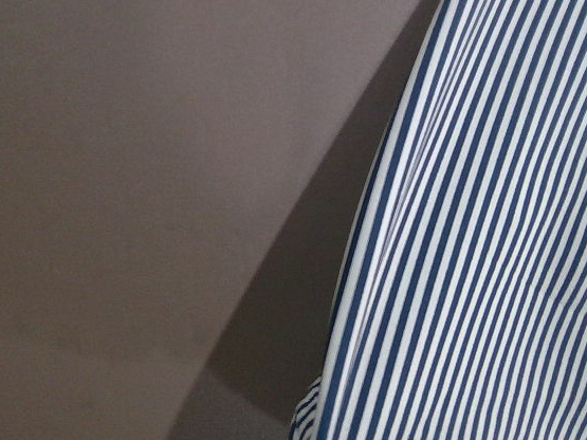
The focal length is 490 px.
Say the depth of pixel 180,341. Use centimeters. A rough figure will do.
Maybe 19 centimeters.
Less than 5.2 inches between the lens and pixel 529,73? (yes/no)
no
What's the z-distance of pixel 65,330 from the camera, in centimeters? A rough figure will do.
Estimated at 18 centimeters.
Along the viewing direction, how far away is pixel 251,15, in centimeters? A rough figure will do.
Estimated at 20 centimeters.
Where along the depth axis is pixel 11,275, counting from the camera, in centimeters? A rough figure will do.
18 centimeters from the camera.
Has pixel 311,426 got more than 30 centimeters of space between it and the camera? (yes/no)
no
